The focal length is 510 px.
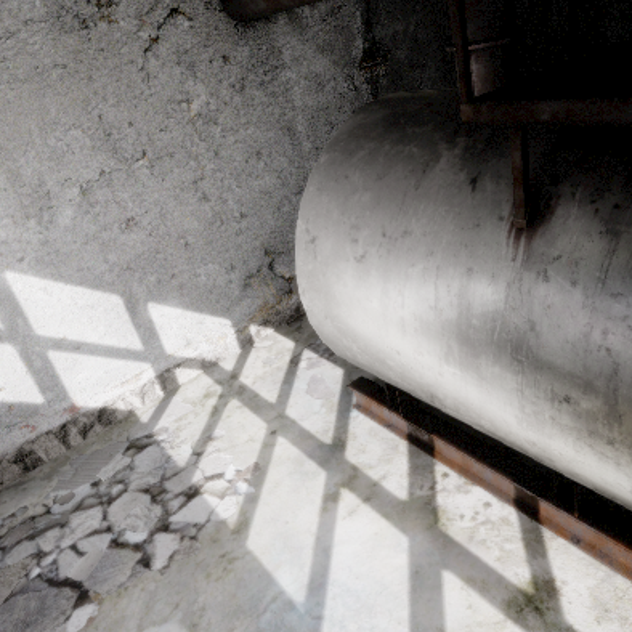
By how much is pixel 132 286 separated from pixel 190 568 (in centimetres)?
383

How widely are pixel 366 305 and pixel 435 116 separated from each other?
1914 mm

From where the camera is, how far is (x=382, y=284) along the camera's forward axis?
4622 mm

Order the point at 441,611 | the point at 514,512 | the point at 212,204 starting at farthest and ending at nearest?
the point at 212,204, the point at 514,512, the point at 441,611

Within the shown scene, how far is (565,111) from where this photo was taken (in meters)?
2.45

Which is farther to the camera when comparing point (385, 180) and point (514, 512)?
point (514, 512)

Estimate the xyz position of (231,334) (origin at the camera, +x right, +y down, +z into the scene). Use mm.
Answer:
(-1362, 265, 8782)

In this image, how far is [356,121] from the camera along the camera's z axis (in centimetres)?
541

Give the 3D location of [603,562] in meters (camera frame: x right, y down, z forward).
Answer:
(2.51, 2.11, 4.44)

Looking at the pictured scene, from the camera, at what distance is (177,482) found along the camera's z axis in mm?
6637

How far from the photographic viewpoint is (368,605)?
4736 mm

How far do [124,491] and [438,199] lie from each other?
5143 millimetres

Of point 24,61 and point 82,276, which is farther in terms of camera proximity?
point 82,276

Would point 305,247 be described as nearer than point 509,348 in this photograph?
No

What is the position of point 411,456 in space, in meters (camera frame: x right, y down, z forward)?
(1.13, 1.60, 6.03)

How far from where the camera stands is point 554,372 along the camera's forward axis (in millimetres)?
3422

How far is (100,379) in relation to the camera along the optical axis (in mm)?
7711

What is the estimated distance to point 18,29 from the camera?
592 centimetres

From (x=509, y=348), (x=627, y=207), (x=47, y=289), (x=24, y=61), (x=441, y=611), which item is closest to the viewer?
(x=627, y=207)

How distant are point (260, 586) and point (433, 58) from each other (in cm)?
939

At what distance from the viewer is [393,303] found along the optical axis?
4555mm

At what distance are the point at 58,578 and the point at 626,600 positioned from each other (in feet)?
17.7

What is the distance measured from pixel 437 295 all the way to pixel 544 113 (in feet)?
5.99
